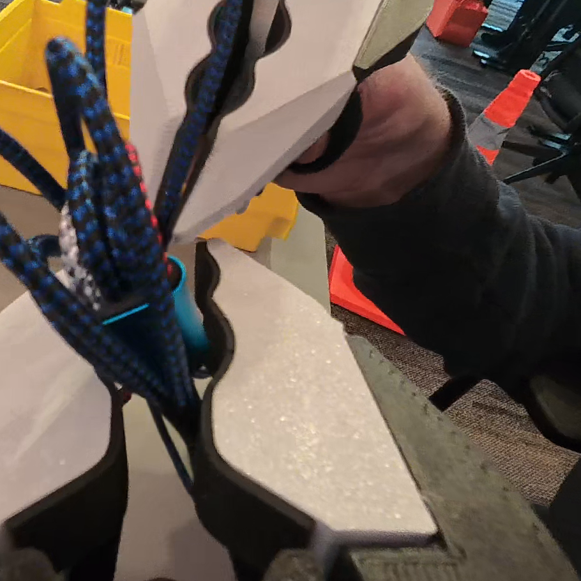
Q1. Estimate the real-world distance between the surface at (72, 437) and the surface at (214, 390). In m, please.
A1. 0.023

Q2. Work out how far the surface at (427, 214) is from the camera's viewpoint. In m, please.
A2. 0.313

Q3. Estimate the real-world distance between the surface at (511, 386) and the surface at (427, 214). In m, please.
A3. 0.189

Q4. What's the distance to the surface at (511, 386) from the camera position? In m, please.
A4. 0.438

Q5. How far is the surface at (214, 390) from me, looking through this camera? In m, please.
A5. 0.081

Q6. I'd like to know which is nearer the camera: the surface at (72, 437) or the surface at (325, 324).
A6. surface at (72, 437)

